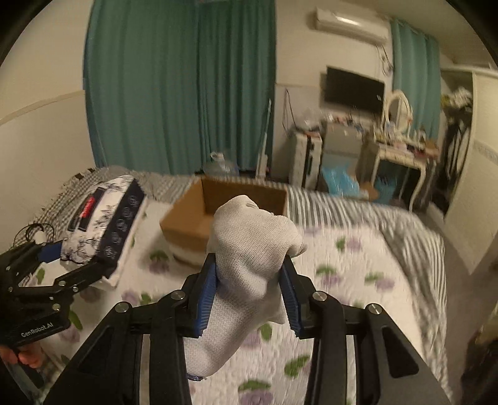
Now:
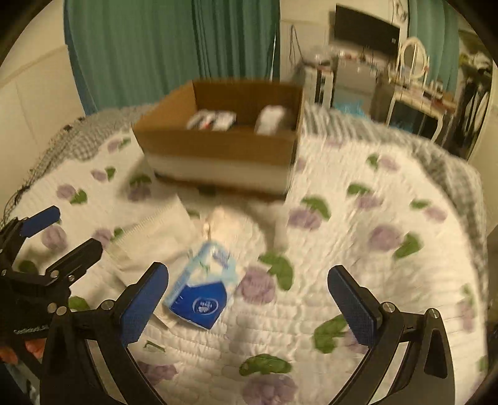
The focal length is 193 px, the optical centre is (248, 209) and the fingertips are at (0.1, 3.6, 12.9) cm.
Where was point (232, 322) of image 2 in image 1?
[233, 360]
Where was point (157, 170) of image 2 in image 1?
[177, 255]
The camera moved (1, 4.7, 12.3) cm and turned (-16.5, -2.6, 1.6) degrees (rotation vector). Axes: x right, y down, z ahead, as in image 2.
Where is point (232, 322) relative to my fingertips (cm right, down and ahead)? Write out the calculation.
Same point in image 1: (233, 360)
Lens distortion: too large to triangulate
Depth ≈ 16.7 cm
Right of the camera ≈ -1.6 cm
Down from the camera ≈ 11.2 cm
From the fingertips = (right, down, depth) - fingertips = (-1.6, 11.2, 16.7) - (0.1, 3.6, 12.9) = (-1.7, 7.6, 3.8) cm
Is that point where the fingertips would close? no
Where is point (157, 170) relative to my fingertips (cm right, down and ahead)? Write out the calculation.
Same point in image 1: (177, 255)
Lens distortion: too large to triangulate
Depth ≈ 27.1 cm
Right of the camera ≈ -14.0 cm
Down from the camera ≈ -6.0 cm
From the fingertips = (right, down, depth) - fingertips = (-14.0, -6.0, 27.1) - (0.1, 3.6, 12.9) = (-14.1, -9.6, 14.2) cm
Is that point where the fingertips would close? no
